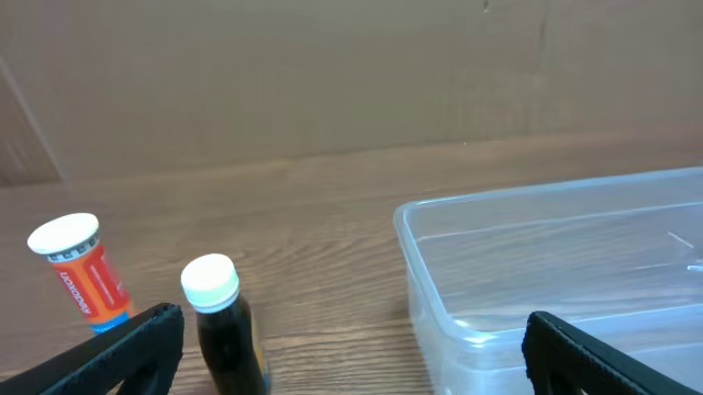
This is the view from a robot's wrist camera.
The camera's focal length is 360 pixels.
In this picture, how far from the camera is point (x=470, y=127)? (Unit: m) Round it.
0.62 m
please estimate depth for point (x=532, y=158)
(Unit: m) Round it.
0.55 m
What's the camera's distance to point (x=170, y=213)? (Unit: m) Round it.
0.49 m
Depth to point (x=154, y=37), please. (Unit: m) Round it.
0.51 m
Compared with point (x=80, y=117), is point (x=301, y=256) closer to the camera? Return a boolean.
true
